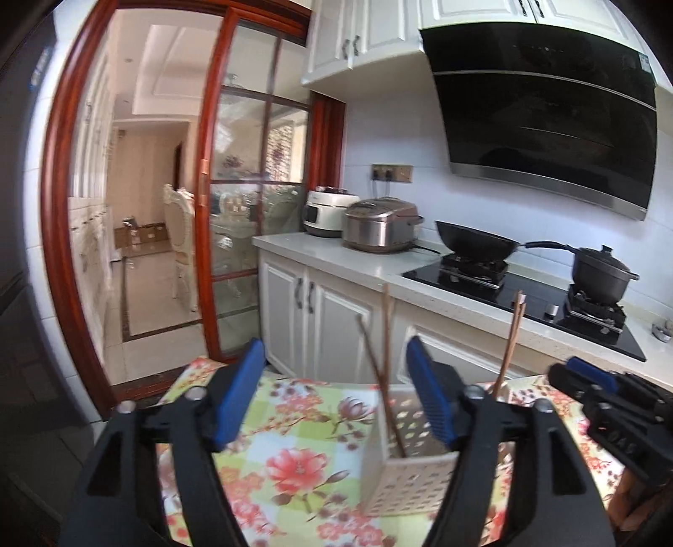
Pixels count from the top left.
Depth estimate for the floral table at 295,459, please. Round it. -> Maybe 27 centimetres.
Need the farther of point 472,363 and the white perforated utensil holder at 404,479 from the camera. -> The farther one is point 472,363.
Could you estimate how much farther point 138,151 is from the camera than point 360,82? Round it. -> Looks like 260 centimetres.
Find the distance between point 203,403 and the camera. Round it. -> Point 203,403 sits about 7 centimetres away.
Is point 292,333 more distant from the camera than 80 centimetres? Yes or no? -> yes
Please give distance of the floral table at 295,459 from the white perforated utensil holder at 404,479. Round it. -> I get 17 centimetres.
